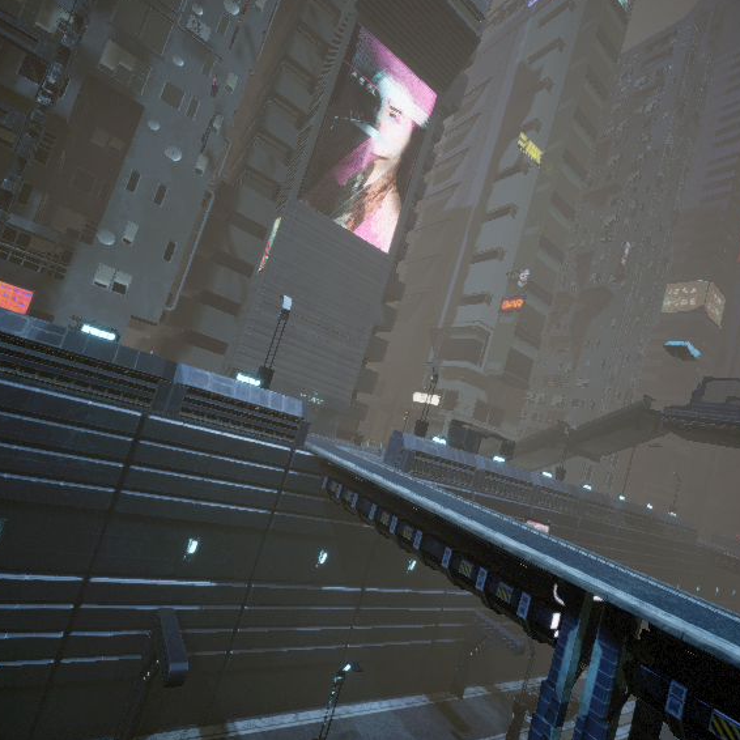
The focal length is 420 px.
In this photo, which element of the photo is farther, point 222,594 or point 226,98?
point 226,98

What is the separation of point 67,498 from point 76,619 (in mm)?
4354

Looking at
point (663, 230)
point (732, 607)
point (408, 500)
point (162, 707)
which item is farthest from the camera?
point (663, 230)

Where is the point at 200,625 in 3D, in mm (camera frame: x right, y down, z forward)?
(-6836, 10373, 16643)

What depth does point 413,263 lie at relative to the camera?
69207mm

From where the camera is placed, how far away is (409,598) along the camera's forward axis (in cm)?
2232

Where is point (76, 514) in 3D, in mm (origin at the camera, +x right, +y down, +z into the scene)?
(-10169, 5049, 14566)

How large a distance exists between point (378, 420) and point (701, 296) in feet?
211

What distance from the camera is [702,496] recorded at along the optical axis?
7269 cm

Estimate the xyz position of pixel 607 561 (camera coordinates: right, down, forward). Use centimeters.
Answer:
(706, 571, 1200)

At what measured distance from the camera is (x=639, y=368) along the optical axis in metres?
62.0

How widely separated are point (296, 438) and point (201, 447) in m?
4.09

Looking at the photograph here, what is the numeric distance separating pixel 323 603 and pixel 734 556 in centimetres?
4822

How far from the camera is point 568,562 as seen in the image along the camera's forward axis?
9813mm

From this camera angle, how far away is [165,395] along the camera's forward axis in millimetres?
16091

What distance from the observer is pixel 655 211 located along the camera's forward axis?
61693mm

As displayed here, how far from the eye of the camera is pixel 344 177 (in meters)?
52.6

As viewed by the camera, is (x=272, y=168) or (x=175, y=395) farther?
(x=272, y=168)

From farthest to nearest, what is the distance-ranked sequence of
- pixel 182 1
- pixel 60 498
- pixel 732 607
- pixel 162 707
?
pixel 732 607
pixel 182 1
pixel 162 707
pixel 60 498

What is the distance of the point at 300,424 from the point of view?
19008mm

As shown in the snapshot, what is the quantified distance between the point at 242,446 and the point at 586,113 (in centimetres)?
6361

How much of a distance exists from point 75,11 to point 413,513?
29.5m
